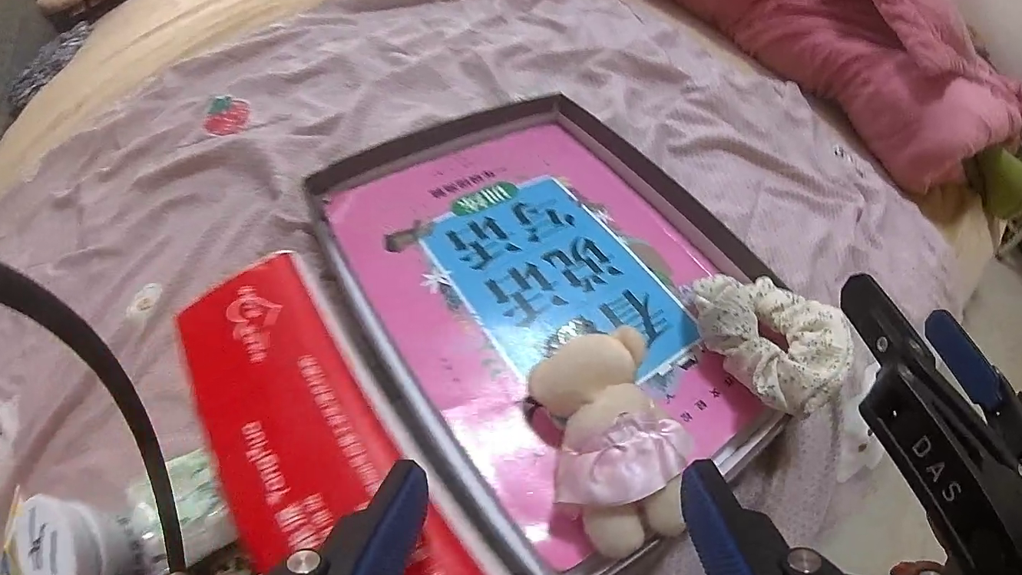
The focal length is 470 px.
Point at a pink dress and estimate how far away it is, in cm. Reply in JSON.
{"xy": [630, 460], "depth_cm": 19.5}
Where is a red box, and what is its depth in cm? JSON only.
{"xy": [305, 436], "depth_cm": 14.5}
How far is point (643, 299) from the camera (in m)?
0.29
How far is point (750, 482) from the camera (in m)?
0.24
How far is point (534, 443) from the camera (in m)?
0.24
